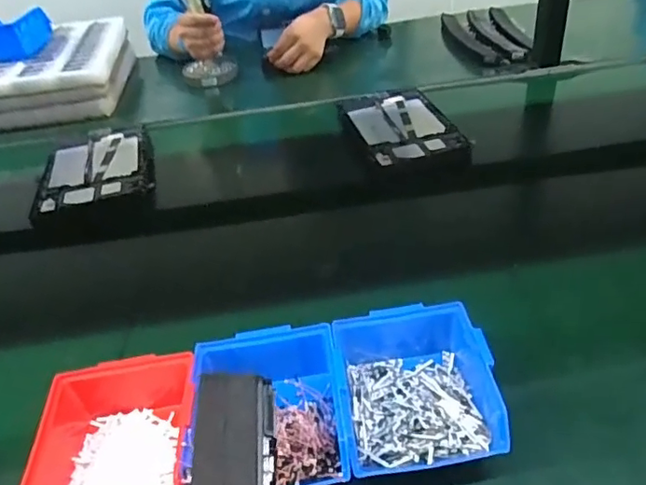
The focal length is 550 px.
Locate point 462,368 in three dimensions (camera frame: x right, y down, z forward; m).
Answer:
(0.131, 0.118, 0.504)

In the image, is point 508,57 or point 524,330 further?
point 508,57

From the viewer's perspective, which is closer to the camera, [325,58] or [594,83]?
[594,83]

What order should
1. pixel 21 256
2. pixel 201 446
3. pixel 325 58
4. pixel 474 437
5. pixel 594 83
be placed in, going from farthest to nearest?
1. pixel 325 58
2. pixel 594 83
3. pixel 21 256
4. pixel 474 437
5. pixel 201 446

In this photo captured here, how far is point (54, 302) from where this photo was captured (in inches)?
34.21

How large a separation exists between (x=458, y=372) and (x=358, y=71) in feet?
3.038

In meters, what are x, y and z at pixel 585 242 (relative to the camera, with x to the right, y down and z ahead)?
(0.475, 0.001, 0.962)

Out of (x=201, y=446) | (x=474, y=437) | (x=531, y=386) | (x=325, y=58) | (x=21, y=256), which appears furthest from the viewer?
(x=325, y=58)

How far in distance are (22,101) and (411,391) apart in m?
0.939

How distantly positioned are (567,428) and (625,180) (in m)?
0.598

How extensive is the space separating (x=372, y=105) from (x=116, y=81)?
21.84 inches

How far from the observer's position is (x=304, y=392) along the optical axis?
1.662ft

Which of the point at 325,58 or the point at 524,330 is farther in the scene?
the point at 325,58

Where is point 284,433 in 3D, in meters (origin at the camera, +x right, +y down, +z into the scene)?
(-0.031, 0.156, 0.449)

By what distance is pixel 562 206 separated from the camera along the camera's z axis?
3.236ft

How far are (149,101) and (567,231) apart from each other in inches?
36.65

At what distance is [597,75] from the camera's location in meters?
1.027

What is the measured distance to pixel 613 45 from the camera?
150.0cm

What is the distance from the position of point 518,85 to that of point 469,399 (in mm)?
779

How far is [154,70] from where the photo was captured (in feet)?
4.341

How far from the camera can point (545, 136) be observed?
111.4 cm

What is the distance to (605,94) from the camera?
3.427 feet

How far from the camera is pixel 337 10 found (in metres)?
1.152
